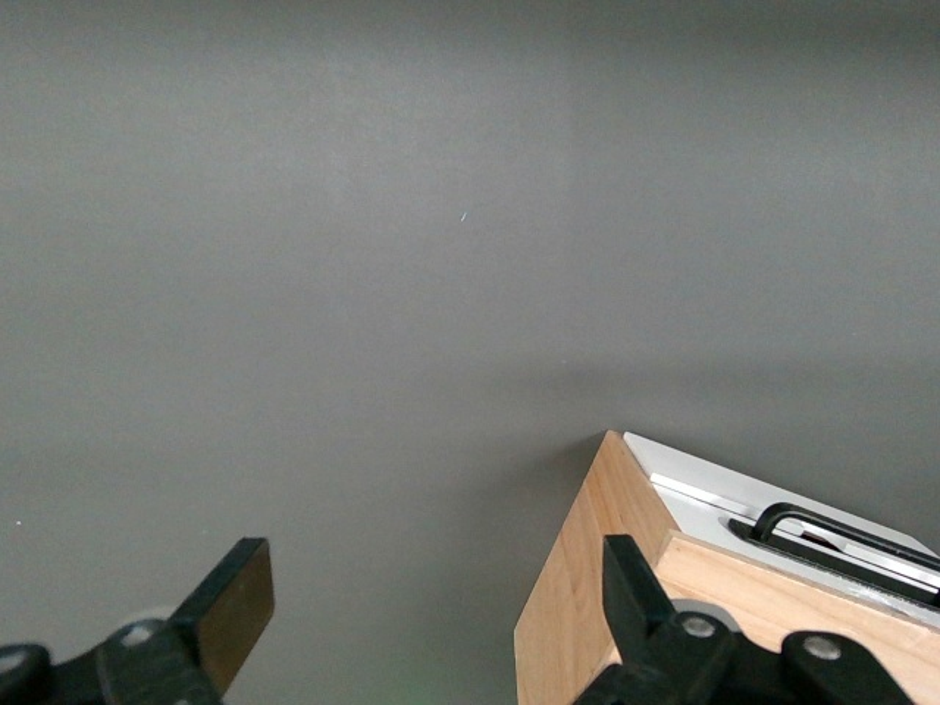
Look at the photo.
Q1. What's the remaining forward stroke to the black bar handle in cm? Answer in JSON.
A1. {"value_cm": 25.3}

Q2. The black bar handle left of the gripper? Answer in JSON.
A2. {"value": false}

